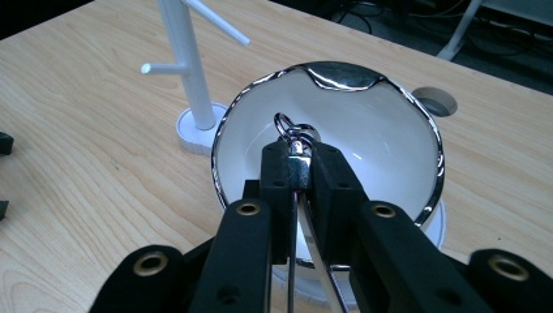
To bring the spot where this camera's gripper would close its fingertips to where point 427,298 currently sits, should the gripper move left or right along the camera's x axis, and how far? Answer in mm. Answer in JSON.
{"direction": "right", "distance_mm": 17}

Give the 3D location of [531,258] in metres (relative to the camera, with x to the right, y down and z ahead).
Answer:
(0.191, 0.077, 0.211)

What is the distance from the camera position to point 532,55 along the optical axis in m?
1.468

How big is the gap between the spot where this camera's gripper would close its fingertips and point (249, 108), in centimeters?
8.8

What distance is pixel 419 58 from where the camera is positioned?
36.5 cm

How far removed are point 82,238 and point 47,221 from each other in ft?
0.132

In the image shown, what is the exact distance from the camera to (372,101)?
0.601 ft

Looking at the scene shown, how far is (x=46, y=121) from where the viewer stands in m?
0.311

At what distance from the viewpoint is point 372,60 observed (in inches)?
14.29

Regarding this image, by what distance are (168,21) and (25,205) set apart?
0.208 metres

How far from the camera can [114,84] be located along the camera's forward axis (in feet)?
1.140

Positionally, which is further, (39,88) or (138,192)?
(39,88)

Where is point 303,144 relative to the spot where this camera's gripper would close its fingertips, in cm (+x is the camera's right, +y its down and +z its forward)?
(0.3, -1.2, 1.2)

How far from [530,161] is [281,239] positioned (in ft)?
0.984

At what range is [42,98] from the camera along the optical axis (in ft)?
1.098

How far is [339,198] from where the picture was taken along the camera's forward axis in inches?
3.05

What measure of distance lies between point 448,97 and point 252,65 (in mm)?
236

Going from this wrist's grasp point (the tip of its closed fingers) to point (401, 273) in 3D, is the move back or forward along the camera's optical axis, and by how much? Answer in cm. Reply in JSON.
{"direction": "back", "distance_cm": 5.9}

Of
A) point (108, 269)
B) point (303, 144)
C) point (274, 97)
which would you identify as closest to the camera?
point (303, 144)

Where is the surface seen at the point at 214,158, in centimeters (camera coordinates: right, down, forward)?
(-3.5, 0.1, 16.2)

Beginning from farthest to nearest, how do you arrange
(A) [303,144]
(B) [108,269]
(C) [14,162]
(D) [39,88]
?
(D) [39,88] → (C) [14,162] → (B) [108,269] → (A) [303,144]

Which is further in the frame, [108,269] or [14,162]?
[14,162]

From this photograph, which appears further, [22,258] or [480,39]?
[480,39]

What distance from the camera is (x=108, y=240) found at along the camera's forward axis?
0.227m

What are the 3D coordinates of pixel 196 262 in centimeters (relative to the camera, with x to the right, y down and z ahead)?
(-1.9, 2.5, 6.7)

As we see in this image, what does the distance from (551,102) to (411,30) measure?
4.989 ft

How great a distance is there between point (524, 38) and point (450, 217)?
6.283ft
